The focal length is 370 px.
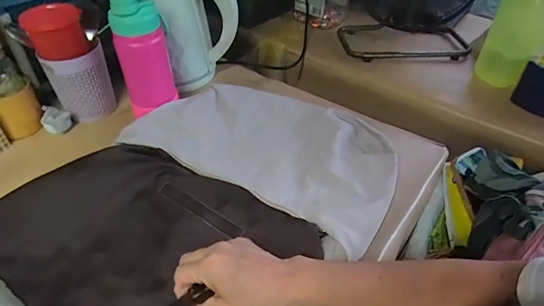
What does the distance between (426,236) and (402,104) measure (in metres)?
0.314

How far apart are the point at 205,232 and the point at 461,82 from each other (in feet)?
2.122

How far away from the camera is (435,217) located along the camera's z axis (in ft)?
1.920

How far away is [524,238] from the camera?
48.8 centimetres

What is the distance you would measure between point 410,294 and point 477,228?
10.81 inches

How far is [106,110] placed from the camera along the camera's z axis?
2.113 feet

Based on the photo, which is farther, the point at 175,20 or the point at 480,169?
the point at 175,20

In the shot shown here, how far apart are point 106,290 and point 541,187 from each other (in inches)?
22.62

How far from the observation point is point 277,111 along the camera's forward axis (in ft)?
2.061

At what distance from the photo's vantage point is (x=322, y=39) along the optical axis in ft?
2.998

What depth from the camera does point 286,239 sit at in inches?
17.31

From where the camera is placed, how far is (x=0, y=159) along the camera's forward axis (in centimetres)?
56.7

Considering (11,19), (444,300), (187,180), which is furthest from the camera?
(11,19)

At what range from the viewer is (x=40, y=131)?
0.614 meters

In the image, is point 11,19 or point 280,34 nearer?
point 11,19

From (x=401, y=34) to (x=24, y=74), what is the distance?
747 mm

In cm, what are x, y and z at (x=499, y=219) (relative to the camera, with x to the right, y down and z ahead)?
(33.3, 9.7, 54.5)

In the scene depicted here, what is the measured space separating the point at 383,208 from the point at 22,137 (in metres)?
0.565

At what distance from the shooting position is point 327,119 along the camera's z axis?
60.0 cm

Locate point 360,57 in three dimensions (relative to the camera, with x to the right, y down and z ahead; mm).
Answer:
(200, -215, 840)

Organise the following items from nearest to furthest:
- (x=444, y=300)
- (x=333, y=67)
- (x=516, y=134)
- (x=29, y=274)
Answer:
(x=444, y=300) → (x=29, y=274) → (x=516, y=134) → (x=333, y=67)

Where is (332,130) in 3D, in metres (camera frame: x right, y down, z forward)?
(0.093, -0.034, 0.574)

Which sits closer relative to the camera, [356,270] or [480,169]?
[356,270]
